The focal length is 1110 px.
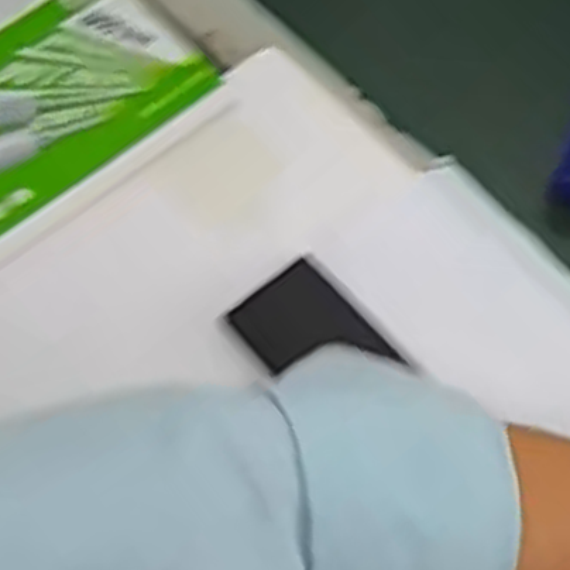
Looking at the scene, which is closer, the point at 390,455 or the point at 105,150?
the point at 390,455

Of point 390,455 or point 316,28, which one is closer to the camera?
point 390,455

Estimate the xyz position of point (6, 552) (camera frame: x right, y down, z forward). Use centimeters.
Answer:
(-6.8, 6.6, 28.0)

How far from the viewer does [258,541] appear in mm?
319

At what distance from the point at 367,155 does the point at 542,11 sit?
41.6cm

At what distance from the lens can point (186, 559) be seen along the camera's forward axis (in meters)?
0.305

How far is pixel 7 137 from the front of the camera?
1.818ft

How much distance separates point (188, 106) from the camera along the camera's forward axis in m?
0.564

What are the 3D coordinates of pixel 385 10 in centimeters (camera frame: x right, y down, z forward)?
(8.1, -21.9, 88.1)

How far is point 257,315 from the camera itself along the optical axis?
20.30 inches

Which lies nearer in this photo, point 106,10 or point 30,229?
point 30,229

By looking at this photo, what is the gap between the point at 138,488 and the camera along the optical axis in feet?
0.980

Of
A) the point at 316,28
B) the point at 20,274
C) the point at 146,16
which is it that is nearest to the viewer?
the point at 20,274

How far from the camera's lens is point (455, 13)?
89.5 cm

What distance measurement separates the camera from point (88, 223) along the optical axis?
533 mm

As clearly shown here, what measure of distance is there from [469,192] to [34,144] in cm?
21.5

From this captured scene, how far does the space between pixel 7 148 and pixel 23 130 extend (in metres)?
0.013

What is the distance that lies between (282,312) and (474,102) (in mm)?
475

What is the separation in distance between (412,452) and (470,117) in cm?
63.6

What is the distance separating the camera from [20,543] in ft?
0.925

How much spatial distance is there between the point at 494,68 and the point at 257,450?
668 mm

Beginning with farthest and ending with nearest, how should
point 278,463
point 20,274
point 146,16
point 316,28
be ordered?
point 316,28, point 146,16, point 20,274, point 278,463

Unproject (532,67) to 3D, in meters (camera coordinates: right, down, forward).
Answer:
(0.208, -0.183, 0.922)
